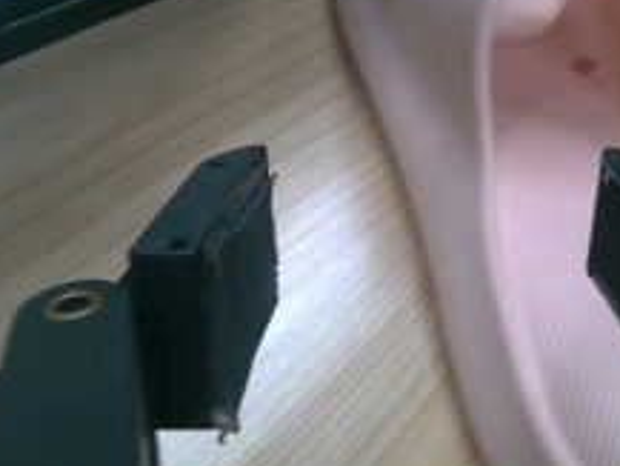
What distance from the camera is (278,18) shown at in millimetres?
241

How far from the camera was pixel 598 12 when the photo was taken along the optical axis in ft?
0.684

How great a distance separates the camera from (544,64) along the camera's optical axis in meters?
0.225

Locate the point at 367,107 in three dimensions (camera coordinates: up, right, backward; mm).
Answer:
(46, 21, -223)

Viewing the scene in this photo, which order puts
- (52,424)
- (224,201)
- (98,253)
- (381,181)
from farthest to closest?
1. (381,181)
2. (98,253)
3. (224,201)
4. (52,424)

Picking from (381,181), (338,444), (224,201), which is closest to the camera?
(224,201)

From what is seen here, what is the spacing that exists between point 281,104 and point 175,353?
0.150 meters

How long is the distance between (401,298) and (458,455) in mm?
46

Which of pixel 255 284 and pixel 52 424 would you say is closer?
pixel 52 424

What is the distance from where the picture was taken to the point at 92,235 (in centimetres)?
18.1

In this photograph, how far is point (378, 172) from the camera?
0.207 m

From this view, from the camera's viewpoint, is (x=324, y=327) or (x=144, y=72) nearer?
(x=324, y=327)

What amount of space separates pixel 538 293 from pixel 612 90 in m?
0.085

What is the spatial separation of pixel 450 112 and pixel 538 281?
2.36 inches

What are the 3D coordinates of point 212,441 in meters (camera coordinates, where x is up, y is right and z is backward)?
(-0.050, -0.023, -0.156)

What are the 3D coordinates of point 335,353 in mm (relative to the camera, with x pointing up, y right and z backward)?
(-32, 8, -171)

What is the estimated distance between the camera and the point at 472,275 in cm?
16.3

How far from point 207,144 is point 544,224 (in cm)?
11.4

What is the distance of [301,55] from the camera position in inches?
9.14

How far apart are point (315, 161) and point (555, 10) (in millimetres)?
112

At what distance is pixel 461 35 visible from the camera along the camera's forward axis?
172 millimetres

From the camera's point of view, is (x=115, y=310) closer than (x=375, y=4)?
Yes

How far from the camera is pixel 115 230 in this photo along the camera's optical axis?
18.4cm
